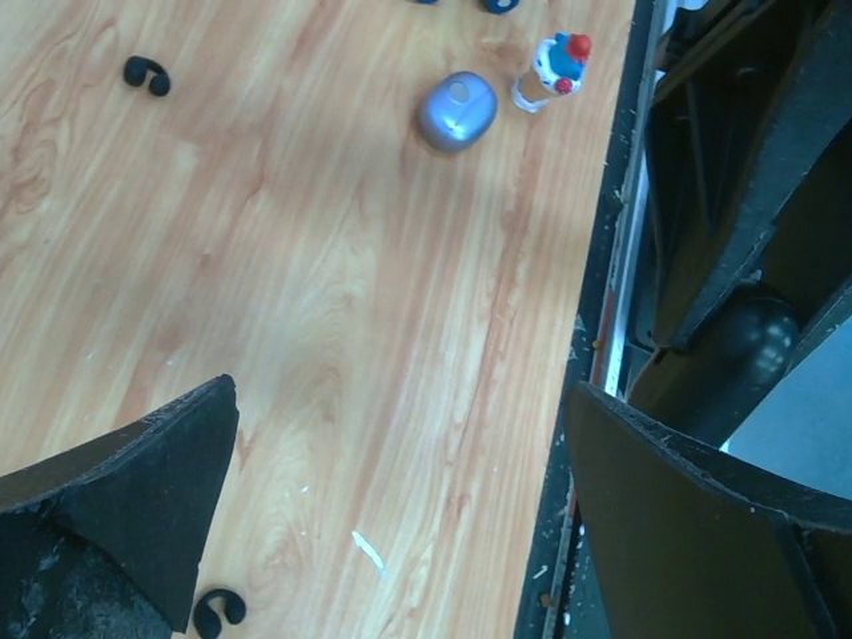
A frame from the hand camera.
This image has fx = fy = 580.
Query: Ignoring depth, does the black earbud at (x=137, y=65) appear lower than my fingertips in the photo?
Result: no
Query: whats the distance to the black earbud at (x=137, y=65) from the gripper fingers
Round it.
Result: 30 centimeters
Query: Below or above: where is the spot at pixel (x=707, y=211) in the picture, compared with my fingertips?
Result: above
